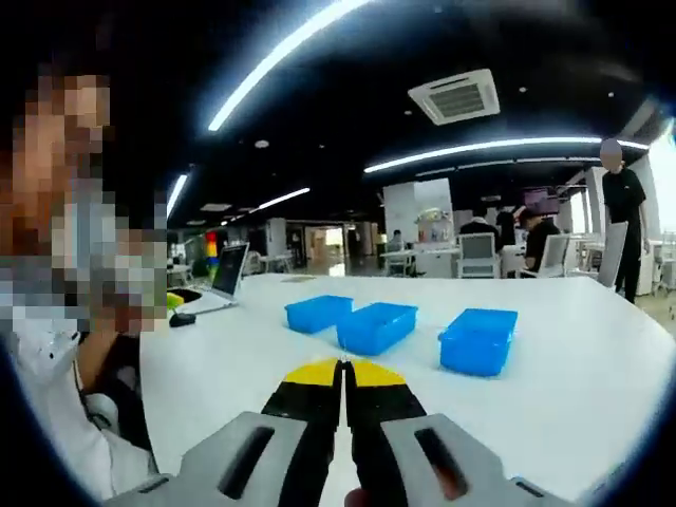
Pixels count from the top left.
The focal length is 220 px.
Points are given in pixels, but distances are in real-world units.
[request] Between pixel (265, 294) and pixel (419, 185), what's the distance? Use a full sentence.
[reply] The estimated distance from pixel (419, 185) to pixel (265, 294) is 3.85 m.
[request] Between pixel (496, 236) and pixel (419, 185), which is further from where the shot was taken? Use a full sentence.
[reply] In this photo, of pixel (419, 185) and pixel (496, 236), the more distant one is pixel (419, 185).
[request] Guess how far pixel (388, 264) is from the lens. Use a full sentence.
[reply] The range from the camera to pixel (388, 264) is 4.28 m.
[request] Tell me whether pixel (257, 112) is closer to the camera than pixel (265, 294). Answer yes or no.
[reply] No.
